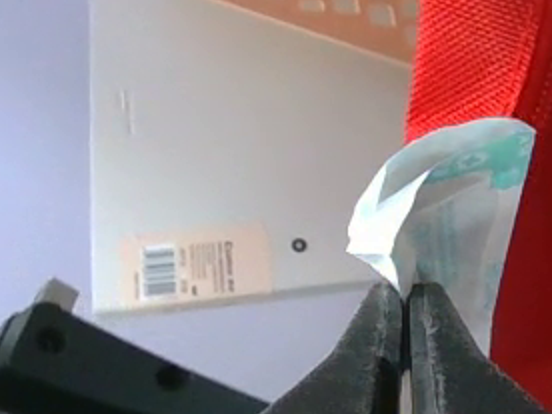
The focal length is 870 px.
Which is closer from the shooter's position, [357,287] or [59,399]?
[59,399]

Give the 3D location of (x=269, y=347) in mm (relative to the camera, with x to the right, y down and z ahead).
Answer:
(-4, 124, 782)

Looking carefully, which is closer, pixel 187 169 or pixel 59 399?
pixel 59 399

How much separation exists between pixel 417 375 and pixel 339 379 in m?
0.011

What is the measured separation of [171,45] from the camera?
0.538 m

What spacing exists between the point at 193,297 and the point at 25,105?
297mm

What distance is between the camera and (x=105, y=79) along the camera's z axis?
1.733 feet

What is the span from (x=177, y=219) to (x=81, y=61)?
0.259 metres

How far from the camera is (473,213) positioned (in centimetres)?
13.6

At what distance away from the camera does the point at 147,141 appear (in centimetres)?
51.1

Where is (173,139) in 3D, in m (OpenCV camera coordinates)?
(-0.056, -0.039, 0.510)

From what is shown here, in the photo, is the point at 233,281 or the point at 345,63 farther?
the point at 345,63

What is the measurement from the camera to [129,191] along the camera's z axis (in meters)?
0.497

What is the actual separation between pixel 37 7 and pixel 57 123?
8.8cm

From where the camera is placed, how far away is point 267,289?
0.471 metres

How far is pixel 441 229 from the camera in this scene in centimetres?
13.5

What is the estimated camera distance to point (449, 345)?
11.0 centimetres

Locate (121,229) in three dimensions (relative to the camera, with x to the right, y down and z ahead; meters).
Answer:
(-0.081, 0.012, 0.487)

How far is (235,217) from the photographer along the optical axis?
0.487 meters

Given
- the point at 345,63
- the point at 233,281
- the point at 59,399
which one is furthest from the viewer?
the point at 345,63

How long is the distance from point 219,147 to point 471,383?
0.418 m

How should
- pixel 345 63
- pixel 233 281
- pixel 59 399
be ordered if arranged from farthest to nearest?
1. pixel 345 63
2. pixel 233 281
3. pixel 59 399

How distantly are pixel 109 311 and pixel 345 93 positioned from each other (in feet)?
0.595
